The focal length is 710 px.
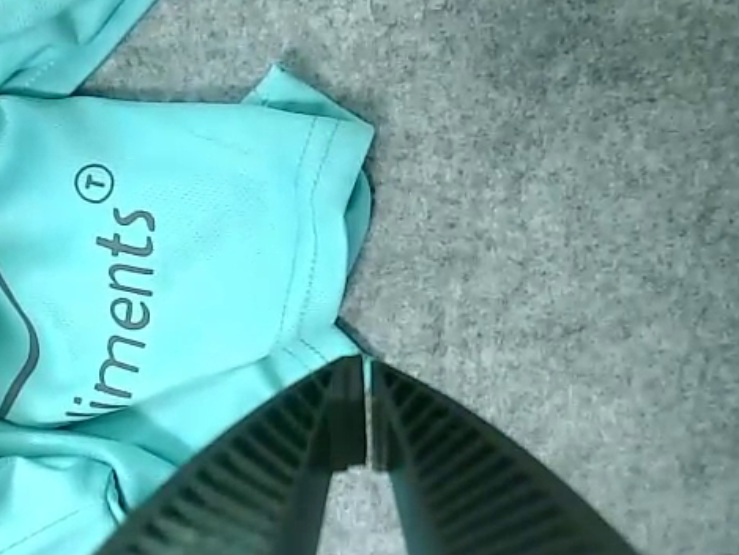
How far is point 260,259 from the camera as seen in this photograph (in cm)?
21.6

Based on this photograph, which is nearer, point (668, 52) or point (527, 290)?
point (668, 52)

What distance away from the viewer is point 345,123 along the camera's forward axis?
0.203 meters

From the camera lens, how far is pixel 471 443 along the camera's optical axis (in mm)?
105

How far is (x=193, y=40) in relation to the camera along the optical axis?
21.7cm

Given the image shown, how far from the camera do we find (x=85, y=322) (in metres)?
0.232

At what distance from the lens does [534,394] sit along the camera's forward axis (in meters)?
0.234

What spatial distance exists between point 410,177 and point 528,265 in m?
0.047

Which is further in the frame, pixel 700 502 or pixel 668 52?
pixel 700 502

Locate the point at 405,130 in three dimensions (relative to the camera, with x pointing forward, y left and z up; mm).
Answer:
(216, -11, 45)

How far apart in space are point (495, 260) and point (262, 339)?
0.255 ft

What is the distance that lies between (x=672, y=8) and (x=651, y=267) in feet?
0.252

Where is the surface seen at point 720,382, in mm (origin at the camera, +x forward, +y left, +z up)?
(227, -114, -34)

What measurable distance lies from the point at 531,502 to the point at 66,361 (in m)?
0.188

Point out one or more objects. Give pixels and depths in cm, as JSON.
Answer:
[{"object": "teal shirt", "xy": [93, 256], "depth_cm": 22.3}]

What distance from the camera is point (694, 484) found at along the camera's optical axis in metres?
0.237

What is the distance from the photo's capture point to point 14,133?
213 mm

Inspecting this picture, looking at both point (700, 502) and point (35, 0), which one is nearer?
point (35, 0)
